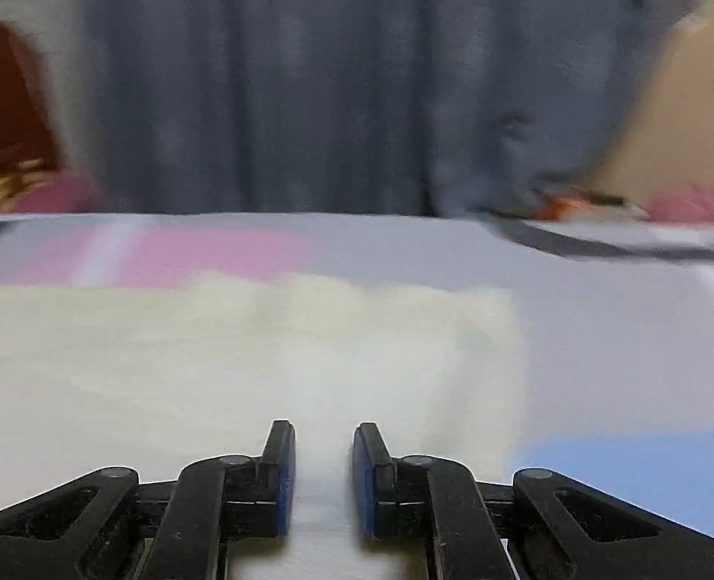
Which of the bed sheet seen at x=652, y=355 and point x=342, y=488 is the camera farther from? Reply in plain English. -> Of the bed sheet seen at x=652, y=355 and point x=342, y=488, the camera is farther from the bed sheet seen at x=652, y=355.
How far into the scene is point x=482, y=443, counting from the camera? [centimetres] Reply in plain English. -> From the lens, point x=482, y=443 is about 16.8 centimetres away.
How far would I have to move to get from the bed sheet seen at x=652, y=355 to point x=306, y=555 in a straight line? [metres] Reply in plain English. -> A string stretched from the bed sheet seen at x=652, y=355 to point x=306, y=555 would measure 0.165 metres.
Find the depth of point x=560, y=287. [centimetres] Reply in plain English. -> The distance from the camera to point x=560, y=287 is 24.8 centimetres.
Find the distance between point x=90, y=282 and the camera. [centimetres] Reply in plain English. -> Measured from the camera, point x=90, y=282 is 25.7 centimetres away.
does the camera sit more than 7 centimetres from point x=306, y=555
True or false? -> true
